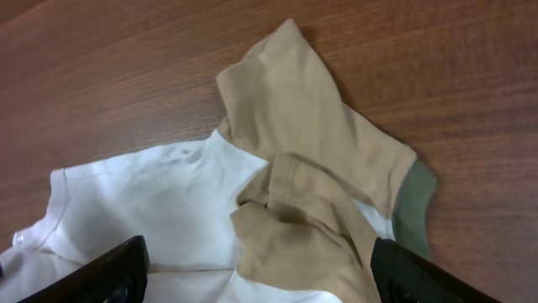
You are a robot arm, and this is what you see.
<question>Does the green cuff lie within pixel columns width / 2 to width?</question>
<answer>Yes.</answer>
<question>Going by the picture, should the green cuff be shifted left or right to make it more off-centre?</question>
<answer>Right.</answer>
